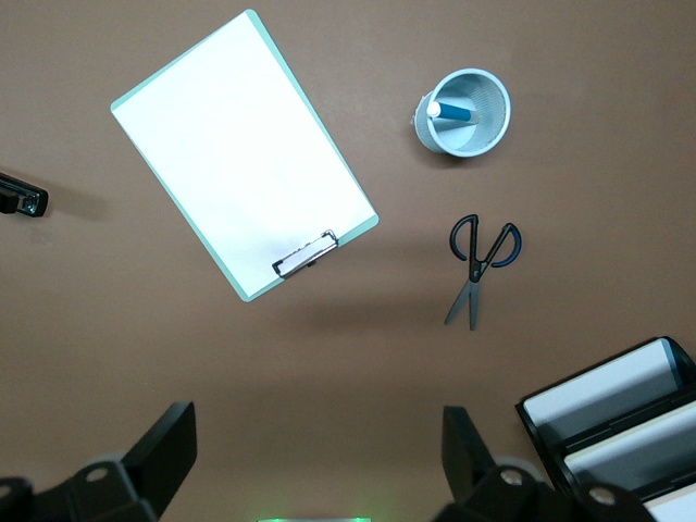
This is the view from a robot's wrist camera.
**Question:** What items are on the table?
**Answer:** Clipboard with paper, scissors, cup with a marker, black paper tray, black object at the left edge

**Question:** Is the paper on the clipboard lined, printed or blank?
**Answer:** Blank

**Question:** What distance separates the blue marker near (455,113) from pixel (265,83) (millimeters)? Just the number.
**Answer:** 239

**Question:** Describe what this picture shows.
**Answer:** A robot gripper hovers over a brown surface holding a clipboard with blank paper, a pair of scissors, a light blue cup with a marker in it, a black tray of papers and part of a black object at the left edge.

